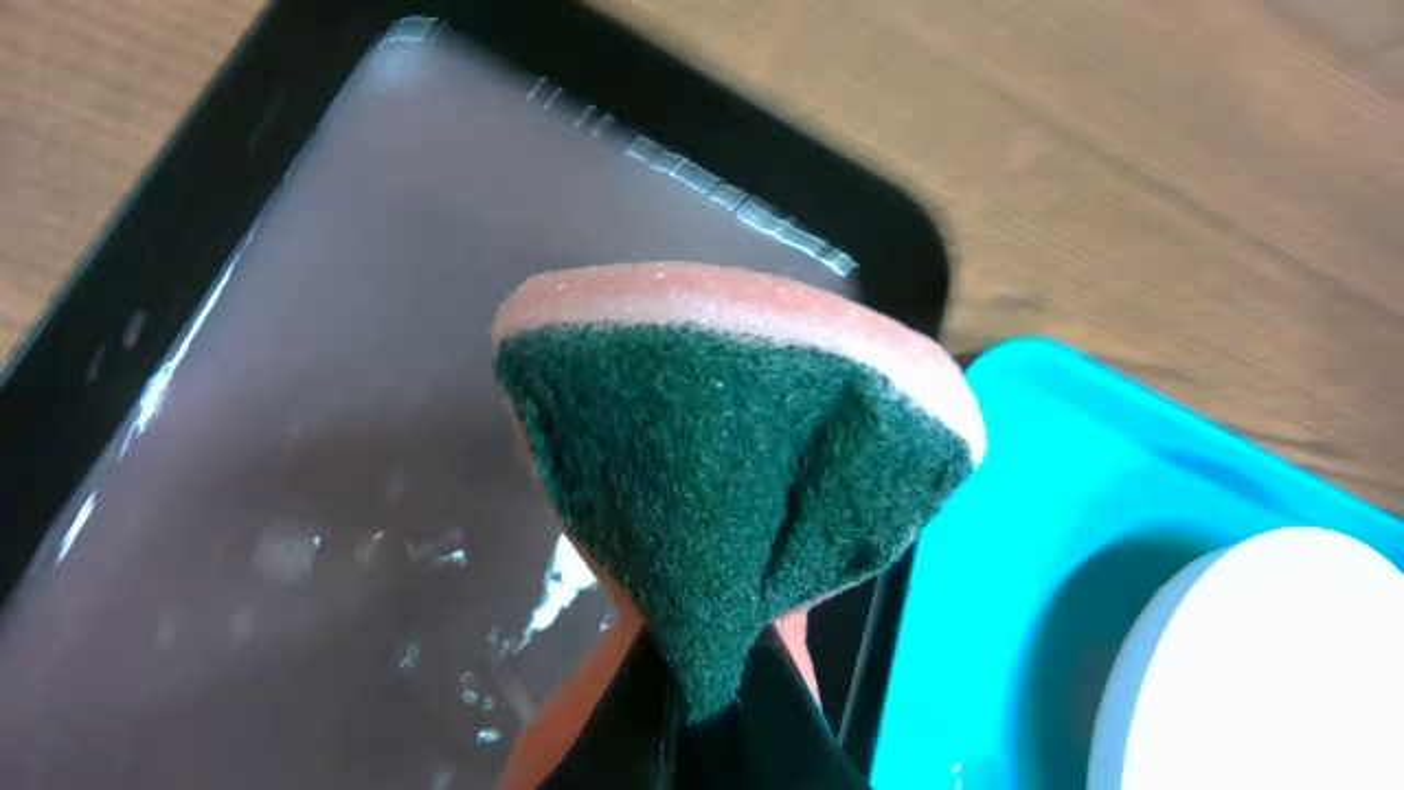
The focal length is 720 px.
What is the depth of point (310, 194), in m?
0.189
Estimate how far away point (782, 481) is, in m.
0.073
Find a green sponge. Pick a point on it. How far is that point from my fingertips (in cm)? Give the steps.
Where the fingertips would meet: pixel (697, 650), depth: about 9.5 cm
Green sponge: pixel (753, 472), depth: about 7.1 cm
Forward = object depth - fingertip depth = 7.1 - 9.5 = -2.4 cm
Right of the fingertips: about 0.6 cm
Down from the fingertips: about -2.6 cm
Distance = sqrt(forward^2 + right^2 + down^2) = sqrt((-2.4)^2 + 0.6^2 + (-2.6)^2) = 3.6 cm
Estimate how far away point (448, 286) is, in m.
0.198
